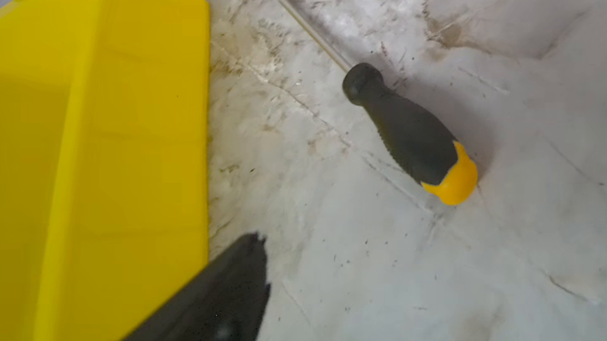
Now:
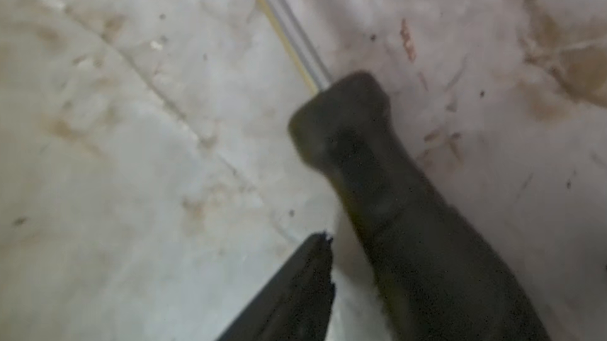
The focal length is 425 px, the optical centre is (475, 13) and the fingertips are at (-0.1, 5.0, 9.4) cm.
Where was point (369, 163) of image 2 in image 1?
[369, 88]
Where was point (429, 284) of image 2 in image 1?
[390, 124]
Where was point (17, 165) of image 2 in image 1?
[251, 147]
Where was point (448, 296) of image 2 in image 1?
[397, 126]
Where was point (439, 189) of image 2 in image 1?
[402, 96]
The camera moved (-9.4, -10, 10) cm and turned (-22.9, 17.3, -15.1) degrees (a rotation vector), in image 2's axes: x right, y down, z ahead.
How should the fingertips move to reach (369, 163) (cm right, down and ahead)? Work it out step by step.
In image 1: (369, 88)
Lens distortion: small
Without the rotation = (369, 88) rotated by (22.9, -17.3, 15.1) degrees = (217, -140)
Shift in y = -140 - 163 = -303 px
Pixels from centre = -140 - 13 = -153 px
Depth = (focal length · move down - pixels from centre · move ahead) / shift = (425 · (-10) - (-153) · 10) / (-303) = (-4250 - (-1530)) / (-303) = -2720 / (-303) = 9.0 cm
Right of the camera ≈ -2.2 cm
Down from the camera ≈ 3.0 cm
Offset = (right, down, depth) - fingertips = (-2.2, 3.0, 9.0) - (-0.1, 5.0, 9.4) = (-2.1, -2.0, -0.4) cm
Between the fingers? no
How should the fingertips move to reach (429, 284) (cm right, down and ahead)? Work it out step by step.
In image 1: (390, 124)
Lens distortion: small
Without the rotation = (390, 124) rotated by (22.9, -17.3, 15.1) degrees = (239, -93)
Shift in y = -93 - 284 = -377 px
Pixels from centre = -93 - 13 = -106 px
Depth = (focal length · move down - pixels from centre · move ahead) / shift = (425 · (-10) - (-106) · 10) / (-377) = (-4250 - (-1060)) / (-377) = -3190 / (-377) = 8.5 cm
Right of the camera ≈ -0.9 cm
Down from the camera ≈ 5.1 cm
Offset = (right, down, depth) - fingertips = (-0.9, 5.1, 8.5) - (-0.1, 5.0, 9.4) = (-0.8, 0.1, -0.9) cm
Between the fingers? yes
